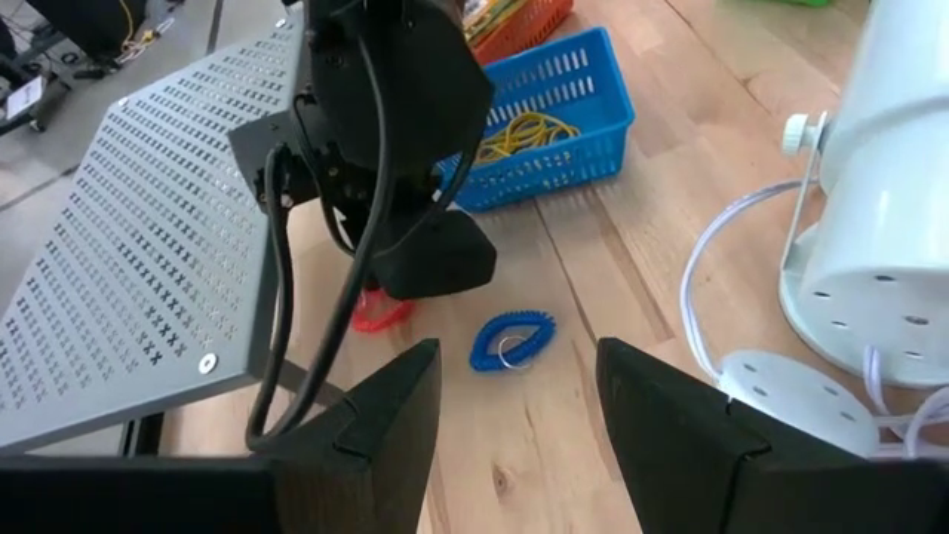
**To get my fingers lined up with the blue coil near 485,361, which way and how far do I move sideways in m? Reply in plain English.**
About 0.006 meters left, I think.

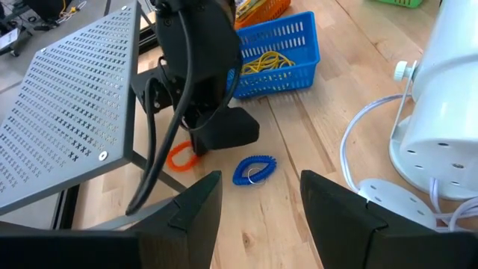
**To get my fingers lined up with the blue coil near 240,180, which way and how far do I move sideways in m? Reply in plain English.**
About 0.012 meters left, I think.

